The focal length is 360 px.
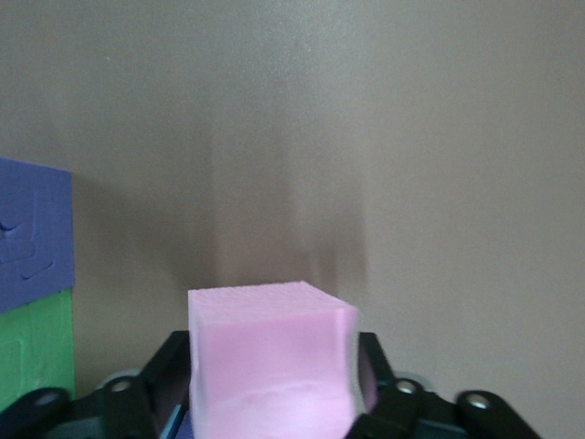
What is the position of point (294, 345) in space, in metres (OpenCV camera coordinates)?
(0.001, 0.052, 0.148)

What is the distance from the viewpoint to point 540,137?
0.20 m

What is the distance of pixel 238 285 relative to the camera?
0.19 m

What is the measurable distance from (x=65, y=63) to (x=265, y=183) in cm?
12.0

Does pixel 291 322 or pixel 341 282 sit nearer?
pixel 291 322

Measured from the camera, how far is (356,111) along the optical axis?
19.6cm

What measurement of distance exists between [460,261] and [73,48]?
0.775ft

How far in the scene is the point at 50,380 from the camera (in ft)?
0.56

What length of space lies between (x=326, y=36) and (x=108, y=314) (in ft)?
0.62

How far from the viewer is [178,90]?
0.19 meters

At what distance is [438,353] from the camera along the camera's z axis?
199mm

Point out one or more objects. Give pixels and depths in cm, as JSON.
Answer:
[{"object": "pink block", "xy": [270, 353], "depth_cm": 14.4}]

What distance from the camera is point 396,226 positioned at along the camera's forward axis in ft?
0.65

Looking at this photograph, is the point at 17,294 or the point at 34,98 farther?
the point at 34,98

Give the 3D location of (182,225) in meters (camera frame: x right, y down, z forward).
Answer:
(-0.058, 0.003, 0.191)

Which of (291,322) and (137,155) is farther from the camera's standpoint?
(137,155)

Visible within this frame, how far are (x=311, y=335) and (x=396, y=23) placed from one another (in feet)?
0.56

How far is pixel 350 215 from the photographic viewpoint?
7.72 inches
